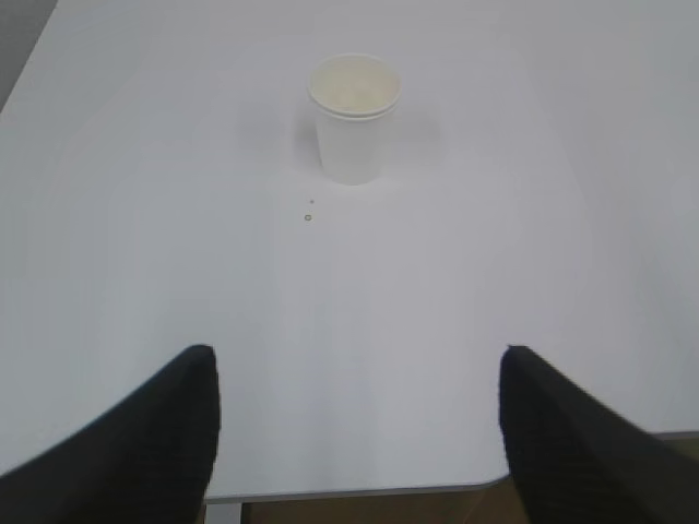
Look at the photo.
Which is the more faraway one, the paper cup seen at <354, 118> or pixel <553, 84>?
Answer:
pixel <553, 84>
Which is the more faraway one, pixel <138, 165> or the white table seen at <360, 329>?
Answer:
pixel <138, 165>
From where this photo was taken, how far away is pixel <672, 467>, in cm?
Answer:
7.2 cm
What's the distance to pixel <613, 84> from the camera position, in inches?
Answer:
23.1 in
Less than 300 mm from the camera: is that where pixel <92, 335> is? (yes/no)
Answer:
no
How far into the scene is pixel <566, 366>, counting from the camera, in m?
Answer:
0.389 m
